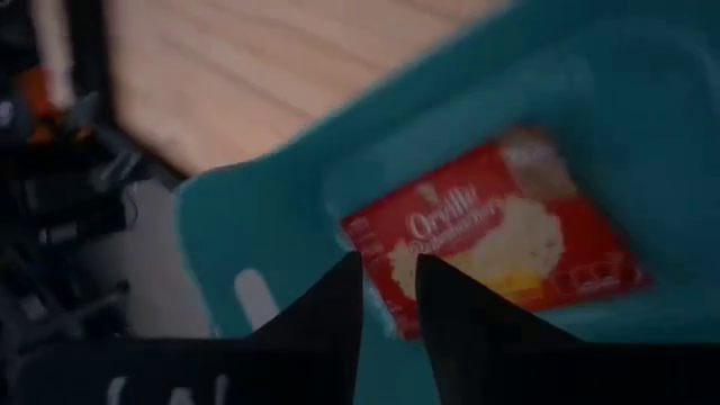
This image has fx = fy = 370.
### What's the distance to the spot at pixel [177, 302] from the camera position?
2.639 m

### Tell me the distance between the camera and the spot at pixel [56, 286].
2.980 m

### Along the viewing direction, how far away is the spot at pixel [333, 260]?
0.287 m

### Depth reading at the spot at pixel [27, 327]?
2.671 m

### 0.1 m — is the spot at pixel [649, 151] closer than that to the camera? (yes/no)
No

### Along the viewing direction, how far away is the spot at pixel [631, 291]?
0.190 m

